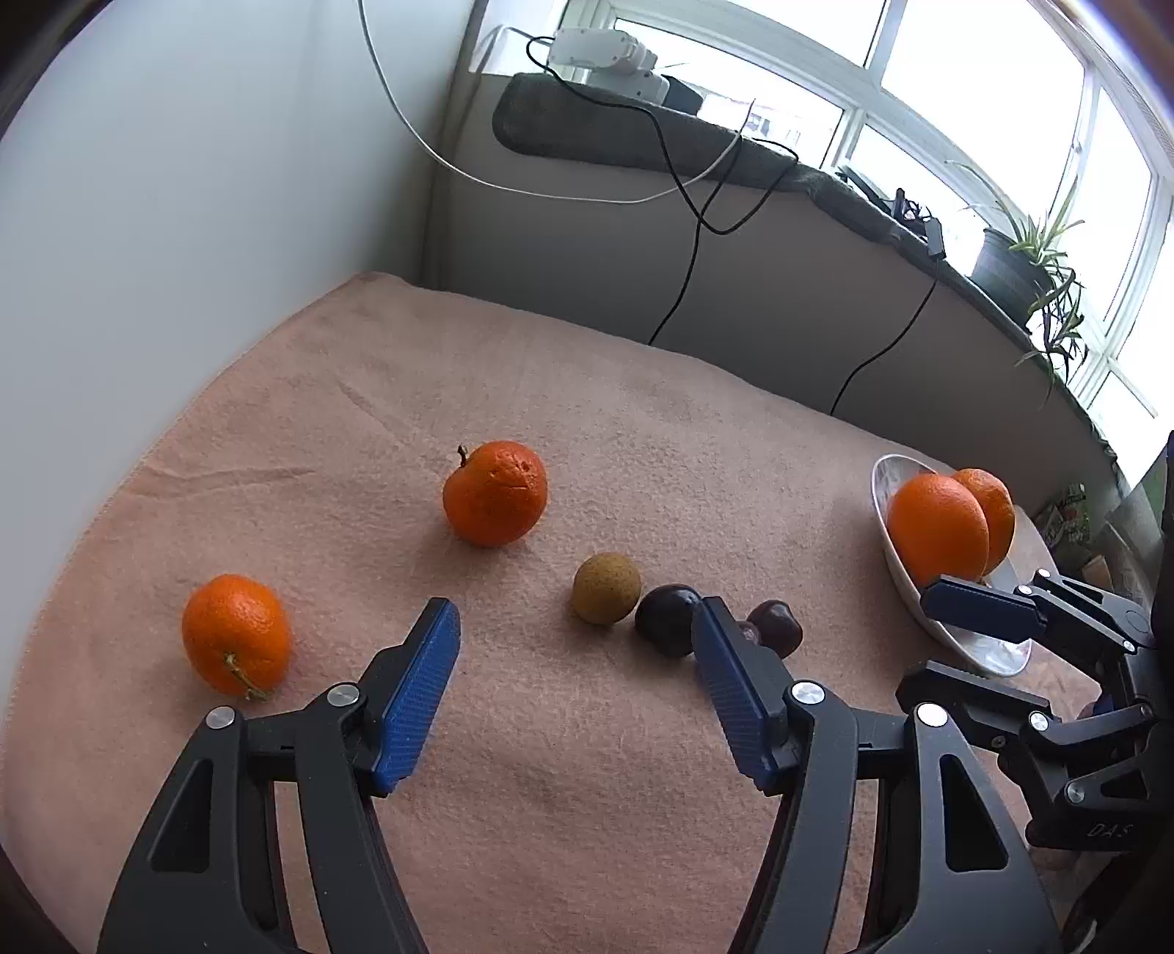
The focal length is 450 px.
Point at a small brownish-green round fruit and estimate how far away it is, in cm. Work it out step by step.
Location: (605, 591)
Edge pixels: (599, 624), (614, 552)
Apparent span = sqrt((614 - 599)**2 + (624 - 552)**2) = 74 px
Real span ~ 2.7 cm
Distance from the camera = focal length * real span / apparent span = 450 * 2.7 / 74 = 16.4 cm
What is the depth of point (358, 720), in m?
0.07
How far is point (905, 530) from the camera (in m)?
0.20
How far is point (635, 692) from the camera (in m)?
0.15
